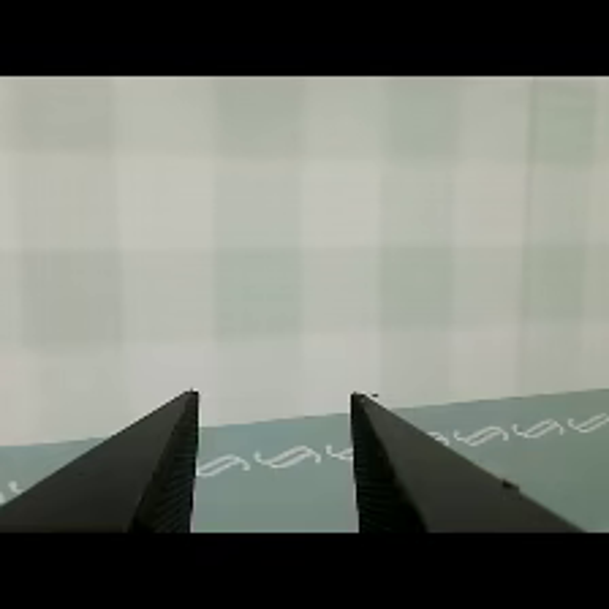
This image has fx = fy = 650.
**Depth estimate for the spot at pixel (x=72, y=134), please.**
10.1 inches.

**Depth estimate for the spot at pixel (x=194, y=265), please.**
10.9 inches.

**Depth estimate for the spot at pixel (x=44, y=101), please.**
9.9 inches.

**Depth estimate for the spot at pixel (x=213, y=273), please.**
11.0 inches.

